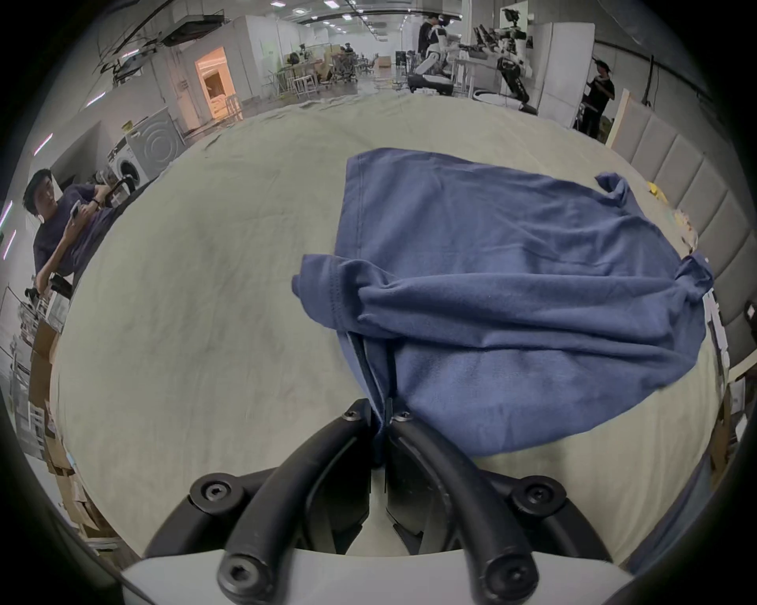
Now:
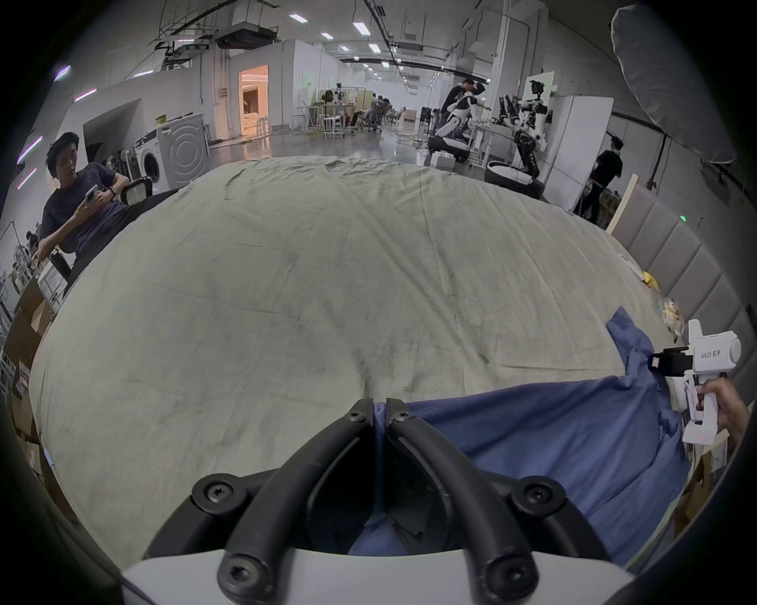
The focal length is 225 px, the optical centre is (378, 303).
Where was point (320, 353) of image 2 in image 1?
[307, 235]
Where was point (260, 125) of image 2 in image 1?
[230, 104]
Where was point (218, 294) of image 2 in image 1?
[204, 223]
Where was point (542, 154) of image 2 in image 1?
[529, 80]
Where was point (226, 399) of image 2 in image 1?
[211, 306]
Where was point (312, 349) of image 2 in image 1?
[298, 234]
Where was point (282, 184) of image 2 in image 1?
[259, 131]
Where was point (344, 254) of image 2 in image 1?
[327, 159]
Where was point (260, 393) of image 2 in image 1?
[245, 288]
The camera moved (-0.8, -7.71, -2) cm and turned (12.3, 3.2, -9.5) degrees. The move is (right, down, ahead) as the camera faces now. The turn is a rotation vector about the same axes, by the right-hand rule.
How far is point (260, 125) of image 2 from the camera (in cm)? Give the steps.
Match in image 1: (230, 104)
Lens distortion: too large to triangulate
Estimated depth ≈ 424.3 cm
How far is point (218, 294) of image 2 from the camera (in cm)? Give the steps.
Match in image 1: (204, 223)
Lens distortion: too large to triangulate
Estimated depth ≈ 24.1 cm
